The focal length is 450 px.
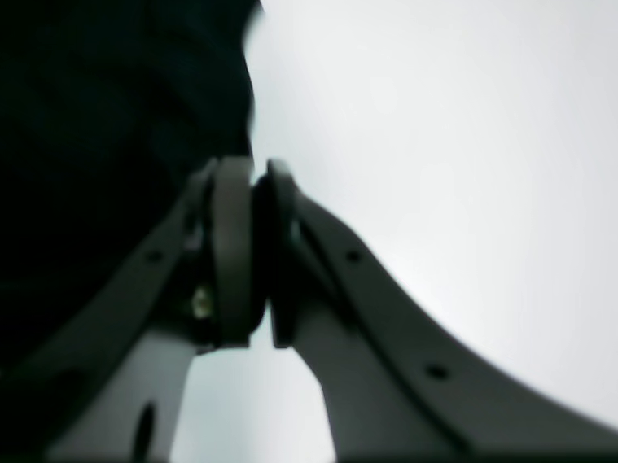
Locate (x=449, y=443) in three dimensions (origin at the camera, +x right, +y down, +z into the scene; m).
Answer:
(0.015, 0.023, 0.052)

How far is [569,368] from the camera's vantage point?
1.141ft

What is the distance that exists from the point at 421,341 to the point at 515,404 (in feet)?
0.045

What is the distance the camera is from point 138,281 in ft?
0.244

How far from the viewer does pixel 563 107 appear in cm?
40.1

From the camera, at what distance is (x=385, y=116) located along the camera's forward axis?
34.6 centimetres

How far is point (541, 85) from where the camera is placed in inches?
15.74

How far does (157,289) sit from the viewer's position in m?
0.073

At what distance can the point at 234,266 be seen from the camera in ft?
0.311

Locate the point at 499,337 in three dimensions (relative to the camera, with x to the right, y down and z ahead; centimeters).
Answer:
(13.1, 7.3, 33.2)

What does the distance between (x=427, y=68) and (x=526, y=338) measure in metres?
0.216

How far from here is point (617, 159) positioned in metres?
0.405

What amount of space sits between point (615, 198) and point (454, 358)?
404 mm

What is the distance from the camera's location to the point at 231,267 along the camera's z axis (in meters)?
0.095

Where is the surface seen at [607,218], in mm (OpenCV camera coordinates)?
(237, -11, 389)

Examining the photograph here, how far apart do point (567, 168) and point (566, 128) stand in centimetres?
3.7
